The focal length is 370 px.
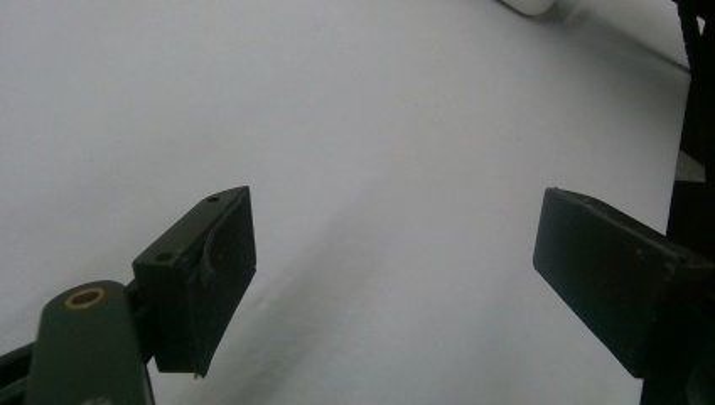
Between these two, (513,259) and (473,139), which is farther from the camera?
(473,139)

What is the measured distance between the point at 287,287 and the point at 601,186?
0.673 ft

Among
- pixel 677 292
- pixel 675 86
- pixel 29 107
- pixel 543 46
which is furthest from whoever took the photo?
pixel 675 86

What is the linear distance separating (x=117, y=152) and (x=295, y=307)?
104 mm

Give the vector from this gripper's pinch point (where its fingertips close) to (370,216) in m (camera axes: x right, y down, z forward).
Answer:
(-0.004, 0.005, 0.063)

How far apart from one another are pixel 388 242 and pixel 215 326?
0.10m

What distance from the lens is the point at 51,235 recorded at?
13.5 centimetres

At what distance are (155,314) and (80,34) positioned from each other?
7.61 inches

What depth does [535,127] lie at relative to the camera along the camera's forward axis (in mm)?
244

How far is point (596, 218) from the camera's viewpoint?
0.08 metres

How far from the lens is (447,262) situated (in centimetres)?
17.3

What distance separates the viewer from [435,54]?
25.7 cm

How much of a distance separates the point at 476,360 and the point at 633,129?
9.21 inches

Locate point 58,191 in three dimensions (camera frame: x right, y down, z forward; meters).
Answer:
(-0.119, -0.004, 0.144)

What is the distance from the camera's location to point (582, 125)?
25.9 centimetres

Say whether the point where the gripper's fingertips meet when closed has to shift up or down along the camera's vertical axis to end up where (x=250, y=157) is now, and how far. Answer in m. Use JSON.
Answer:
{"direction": "up", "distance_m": 0.023}

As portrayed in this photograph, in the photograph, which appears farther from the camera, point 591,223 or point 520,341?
point 520,341

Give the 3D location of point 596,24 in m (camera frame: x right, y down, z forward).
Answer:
(0.228, -0.171, 0.347)

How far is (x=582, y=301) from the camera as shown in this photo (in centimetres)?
8.6

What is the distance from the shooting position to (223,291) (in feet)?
0.27

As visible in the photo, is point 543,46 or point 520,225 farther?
point 543,46

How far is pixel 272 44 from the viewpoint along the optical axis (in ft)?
0.72

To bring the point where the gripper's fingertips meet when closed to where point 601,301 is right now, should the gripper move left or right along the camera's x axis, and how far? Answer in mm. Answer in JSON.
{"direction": "right", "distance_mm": 44}

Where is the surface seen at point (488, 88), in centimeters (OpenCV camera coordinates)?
(9.0, -7.9, 25.2)

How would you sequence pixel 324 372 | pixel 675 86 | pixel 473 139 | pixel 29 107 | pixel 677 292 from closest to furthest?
pixel 677 292
pixel 324 372
pixel 29 107
pixel 473 139
pixel 675 86

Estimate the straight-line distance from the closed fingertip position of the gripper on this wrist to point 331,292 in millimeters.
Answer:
57

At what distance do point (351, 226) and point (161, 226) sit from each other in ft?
0.26
